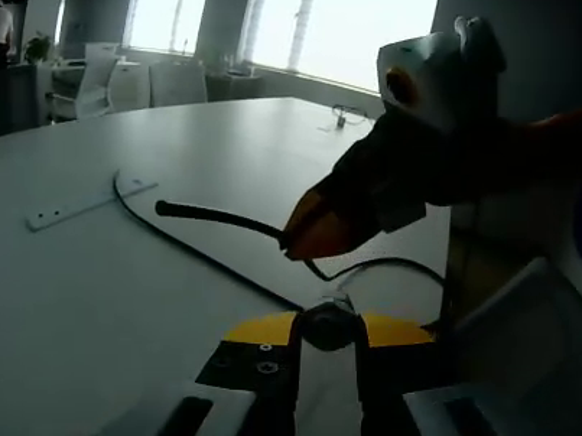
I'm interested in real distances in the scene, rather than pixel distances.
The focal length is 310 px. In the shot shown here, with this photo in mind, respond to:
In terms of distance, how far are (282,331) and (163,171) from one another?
64.3 centimetres

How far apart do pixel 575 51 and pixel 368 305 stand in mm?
2389

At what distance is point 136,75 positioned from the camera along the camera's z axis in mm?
2955

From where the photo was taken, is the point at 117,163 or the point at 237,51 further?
the point at 237,51

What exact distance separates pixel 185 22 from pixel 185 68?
6.505ft

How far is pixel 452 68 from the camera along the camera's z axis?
5.40 inches

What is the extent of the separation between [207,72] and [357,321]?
2822mm

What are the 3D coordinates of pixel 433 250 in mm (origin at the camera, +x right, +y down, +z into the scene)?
(278, 70, 552)

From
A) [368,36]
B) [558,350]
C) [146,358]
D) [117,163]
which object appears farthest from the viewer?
[368,36]

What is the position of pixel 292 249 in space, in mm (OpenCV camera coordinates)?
(1, 22, 211)

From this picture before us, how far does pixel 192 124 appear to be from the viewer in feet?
3.42

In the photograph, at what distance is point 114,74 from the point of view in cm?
270.4

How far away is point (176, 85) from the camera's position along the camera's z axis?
66.66 inches

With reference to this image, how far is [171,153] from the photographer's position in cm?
76.0

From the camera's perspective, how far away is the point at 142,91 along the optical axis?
3.09m

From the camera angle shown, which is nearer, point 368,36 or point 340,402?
point 340,402

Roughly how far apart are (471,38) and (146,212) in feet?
1.73

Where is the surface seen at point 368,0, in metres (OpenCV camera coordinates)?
(0.603, -1.772, 1.971)

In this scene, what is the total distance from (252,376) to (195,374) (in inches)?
9.61

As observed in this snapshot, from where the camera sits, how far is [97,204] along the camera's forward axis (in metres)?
0.48

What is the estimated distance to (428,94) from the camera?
0.15 meters

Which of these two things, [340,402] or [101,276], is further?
[101,276]

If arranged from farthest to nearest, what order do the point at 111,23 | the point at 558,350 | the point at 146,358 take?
1. the point at 111,23
2. the point at 146,358
3. the point at 558,350
